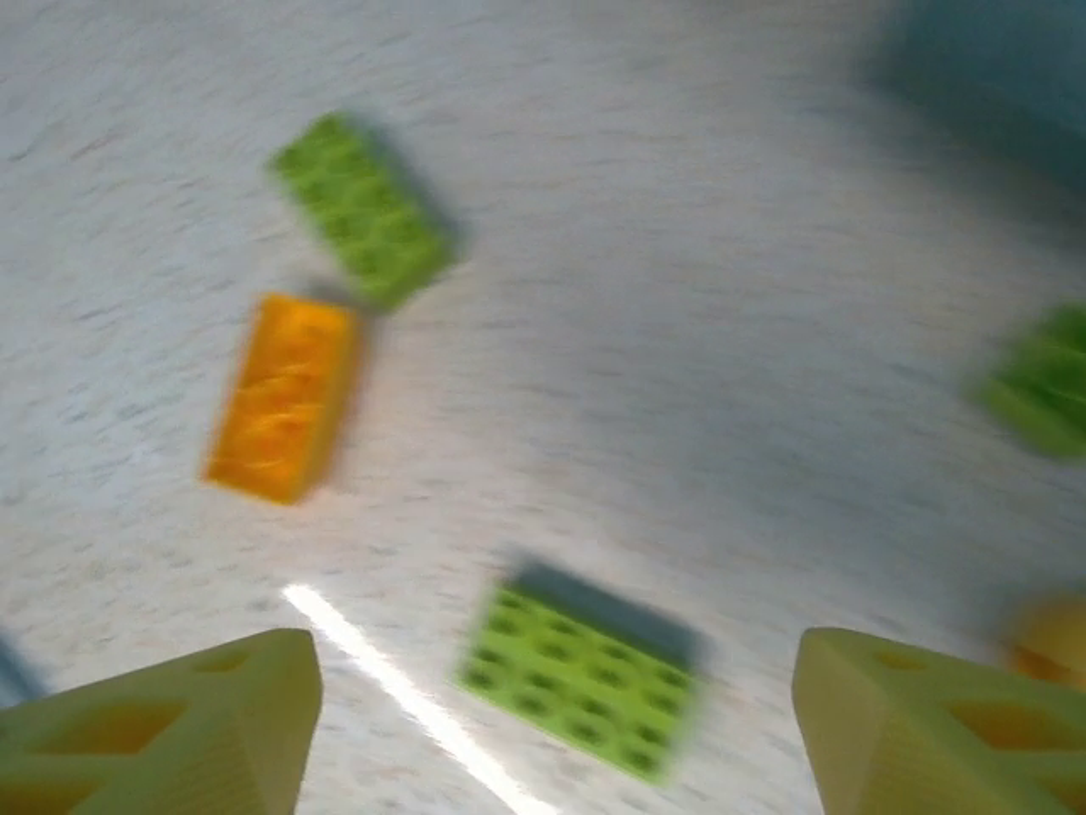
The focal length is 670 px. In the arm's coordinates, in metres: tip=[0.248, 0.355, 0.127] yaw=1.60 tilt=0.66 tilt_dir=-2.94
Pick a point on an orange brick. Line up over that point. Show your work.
Orange brick: at (284, 396)
Where the gripper would land: (604, 595)
Error right in the picture ≈ -0.097 m
Error up in the picture ≈ 0.063 m
Picture right, in the arm's axes = (cos(yaw), sin(yaw)) = (cos(1.60), sin(1.60)) = (-0.029, 1.000)
Picture up, in the arm's axes = (-sin(yaw), cos(yaw)) = (-1.000, -0.029)
Move = error right × picture right + error up × picture up = -0.097 × (-0.029, 1.000) + 0.063 × (-1.000, -0.029) = (-0.060, -0.099) m
Target = tip + move = (0.248, 0.355) + (-0.060, -0.099) = (0.188, 0.256) m
Length of the move = √((-0.060)² + (-0.099)²) = 0.116 m
Lined up already (within 0.02 m)? 0.116 ≥ 0.02, so no
